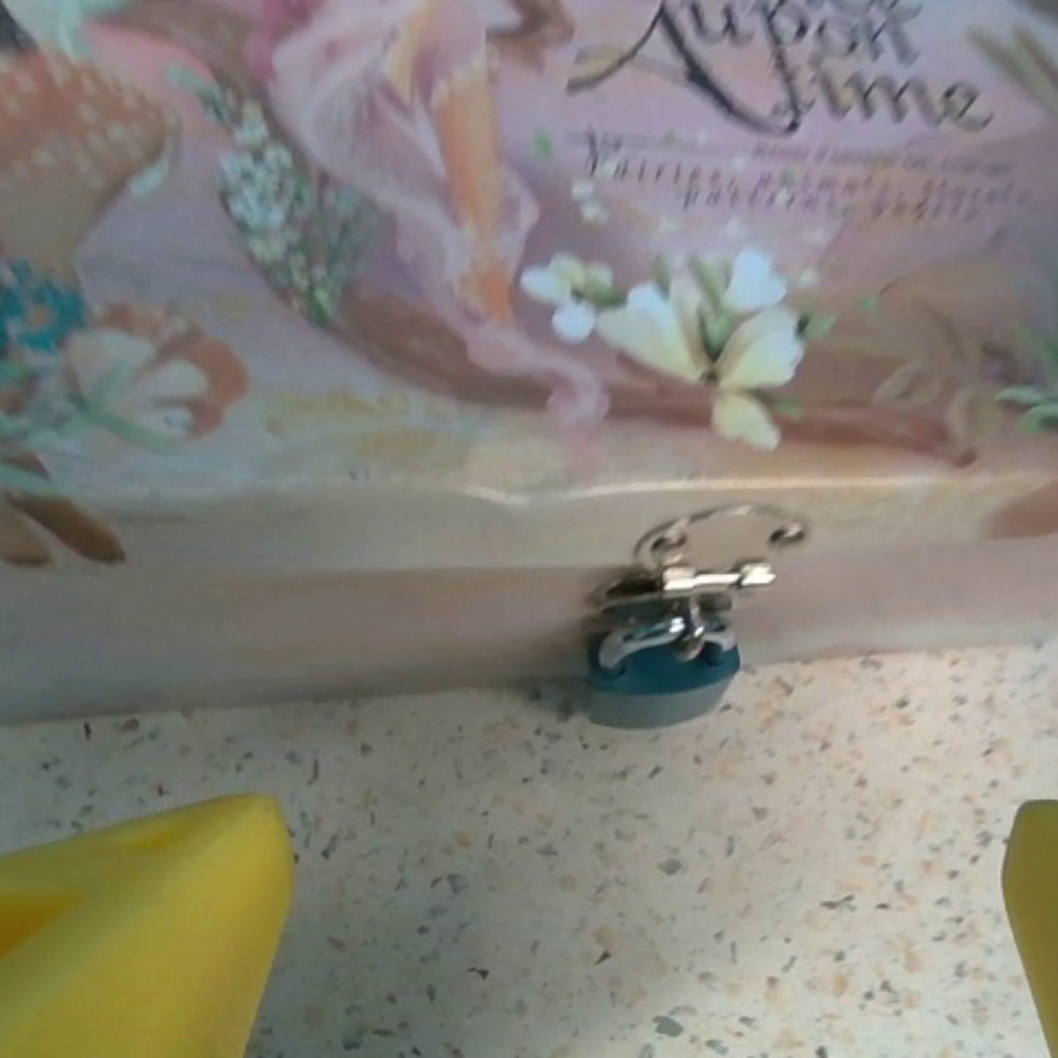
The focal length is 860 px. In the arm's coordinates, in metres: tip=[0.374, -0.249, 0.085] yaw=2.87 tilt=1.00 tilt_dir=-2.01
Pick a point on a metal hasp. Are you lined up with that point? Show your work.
Metal hasp: at (661, 641)
Spot straight below the gripper: (543, 907)
Error right in the picture ≈ 0.009 m
Error up in the picture ≈ 0.037 m
Picture right, in the arm's axes = (cos(yaw), sin(yaw)) = (cos(2.87), sin(2.87)) = (-0.963, 0.268)
Picture up, in the arm's axes = (-sin(yaw), cos(yaw)) = (-0.268, -0.963)
Move = error right * picture right + error up * picture up = 0.009 * (-0.963, 0.268) + 0.037 * (-0.268, -0.963) = (-0.019, -0.033) m
New position = tip + move = (0.374, -0.249) + (-0.019, -0.033) = (0.355, -0.282) m
Length of the move = sqrt((-0.019)^2 + (-0.033)^2) = 0.038 m
Lined up (within 0.02 m)? 0.038 >= 0.02, so no
